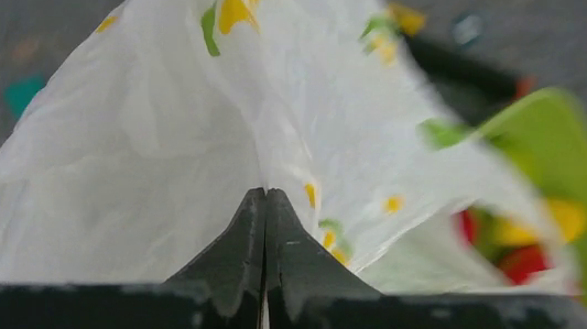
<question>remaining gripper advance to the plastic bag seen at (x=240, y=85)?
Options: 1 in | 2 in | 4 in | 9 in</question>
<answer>2 in</answer>
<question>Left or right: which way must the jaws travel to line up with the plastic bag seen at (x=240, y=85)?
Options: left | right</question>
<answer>left</answer>
